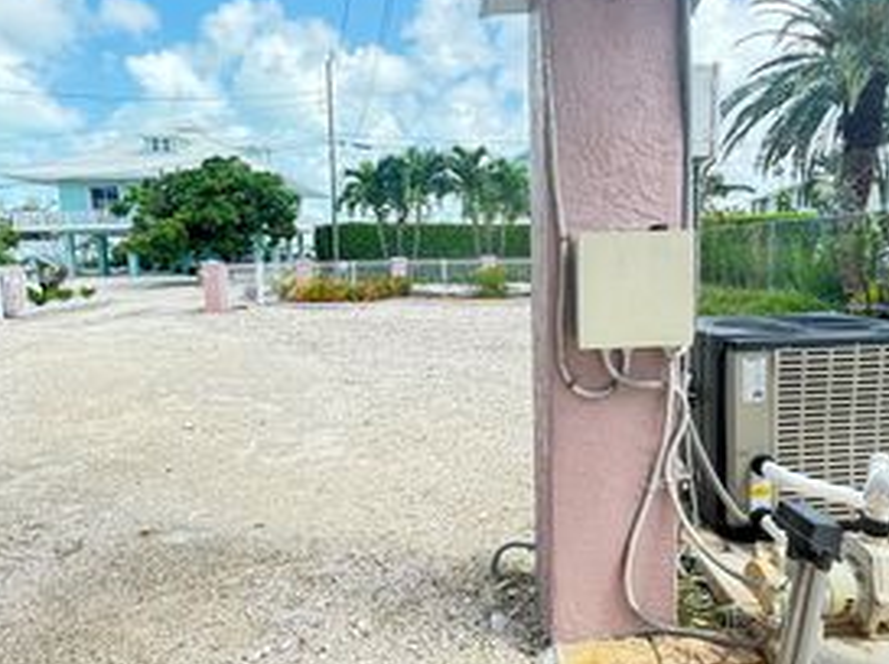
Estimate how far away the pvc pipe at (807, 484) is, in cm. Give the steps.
Opposite edges: (750, 468), (866, 509)
Physical size ≈ 31.9 cm
Size in the image = sqrt((866 - 750)^2 + (509 - 468)^2) = 123 px
Focal length ≈ 720 px
Depth = focal length * physical size / size in the image = 720 * 31.9 / 123 = 186.7 cm
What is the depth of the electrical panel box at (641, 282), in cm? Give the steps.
Opposite edges: (573, 293), (696, 293)
Physical size ≈ 28.3 cm
Size in the image = 696 - 573 = 123 px
Depth = focal length * physical size / size in the image = 720 * 28.3 / 123 = 165.7 cm
